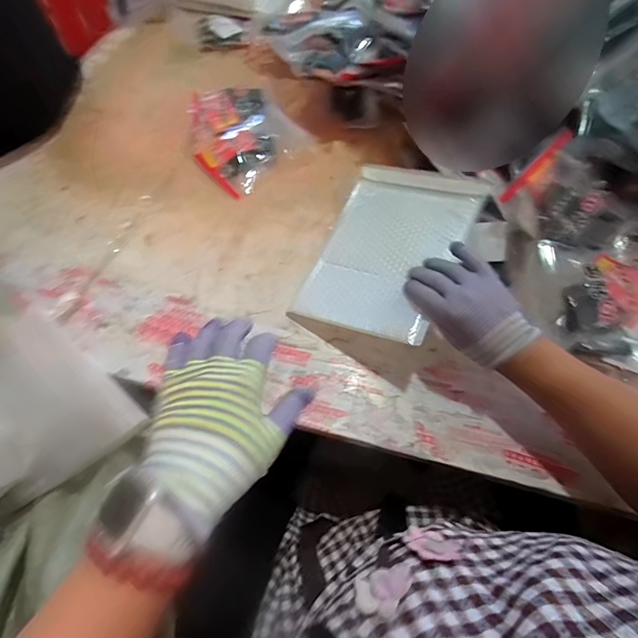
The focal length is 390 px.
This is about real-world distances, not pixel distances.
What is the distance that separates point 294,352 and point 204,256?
210 mm

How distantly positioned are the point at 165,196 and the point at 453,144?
1.736ft

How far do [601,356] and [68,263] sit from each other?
74.5 centimetres

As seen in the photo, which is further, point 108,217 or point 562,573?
point 108,217

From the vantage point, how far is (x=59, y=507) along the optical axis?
508 millimetres

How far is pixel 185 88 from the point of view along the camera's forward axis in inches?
31.84

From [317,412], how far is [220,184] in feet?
1.385

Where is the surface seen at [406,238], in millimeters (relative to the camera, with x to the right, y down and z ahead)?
(122, -112, 541)

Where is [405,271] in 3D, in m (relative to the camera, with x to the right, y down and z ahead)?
(0.113, -0.062, 0.510)

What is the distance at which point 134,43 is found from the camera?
89.2cm

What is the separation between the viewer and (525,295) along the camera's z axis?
1.770 feet

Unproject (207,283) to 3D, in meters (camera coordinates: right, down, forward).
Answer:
(-0.161, -0.051, 0.562)

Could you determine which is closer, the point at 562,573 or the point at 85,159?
the point at 562,573

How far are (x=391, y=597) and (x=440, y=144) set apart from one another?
605mm

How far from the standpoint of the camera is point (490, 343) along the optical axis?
41.6cm

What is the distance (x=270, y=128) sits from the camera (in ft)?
2.344

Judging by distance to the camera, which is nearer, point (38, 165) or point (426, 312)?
point (426, 312)

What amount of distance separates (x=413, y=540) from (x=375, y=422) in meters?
0.178

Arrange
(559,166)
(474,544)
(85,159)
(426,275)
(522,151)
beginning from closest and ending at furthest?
1. (474,544)
2. (426,275)
3. (559,166)
4. (522,151)
5. (85,159)

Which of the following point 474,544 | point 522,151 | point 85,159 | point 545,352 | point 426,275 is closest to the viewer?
point 474,544

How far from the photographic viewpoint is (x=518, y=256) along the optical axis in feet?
1.742

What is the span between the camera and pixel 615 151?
0.526 meters

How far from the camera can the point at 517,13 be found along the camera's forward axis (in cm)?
46.8
